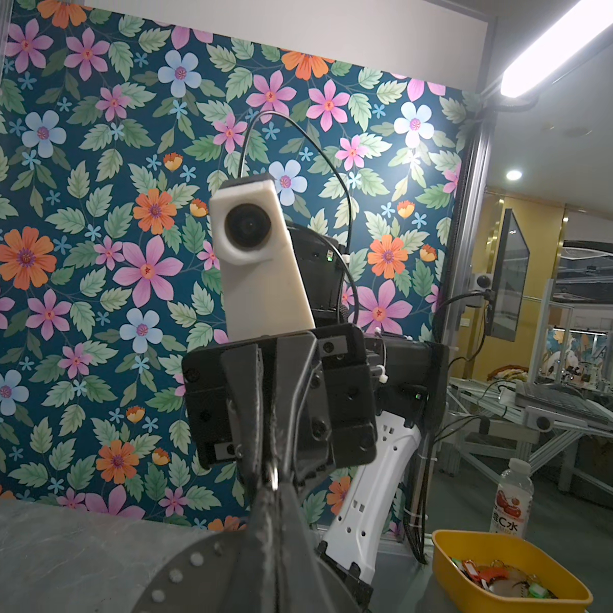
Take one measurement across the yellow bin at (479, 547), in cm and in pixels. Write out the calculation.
Real span ≈ 25.6 cm
Edge pixels: (433, 571), (568, 571)
Span in pixels = 568 − 433 = 135 px
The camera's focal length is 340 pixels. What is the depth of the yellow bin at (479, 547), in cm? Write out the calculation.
Depth = focal length × real span / span in pixels = 340 × 25.6 / 135 = 64.5 cm
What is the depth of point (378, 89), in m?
0.73
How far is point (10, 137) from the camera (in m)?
0.70
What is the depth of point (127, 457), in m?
0.73
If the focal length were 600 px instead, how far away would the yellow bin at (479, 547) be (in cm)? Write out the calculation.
Depth = focal length × real span / span in pixels = 600 × 25.6 / 135 = 113.8 cm
